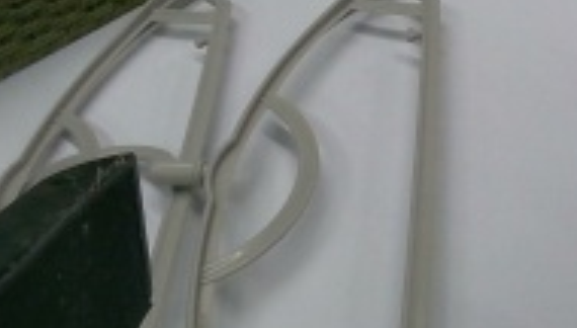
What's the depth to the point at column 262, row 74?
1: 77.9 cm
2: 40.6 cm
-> 2: 40.6 cm
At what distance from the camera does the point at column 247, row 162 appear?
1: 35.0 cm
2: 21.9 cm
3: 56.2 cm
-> 1: 35.0 cm
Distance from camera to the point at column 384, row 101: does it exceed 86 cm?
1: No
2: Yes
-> 1: No
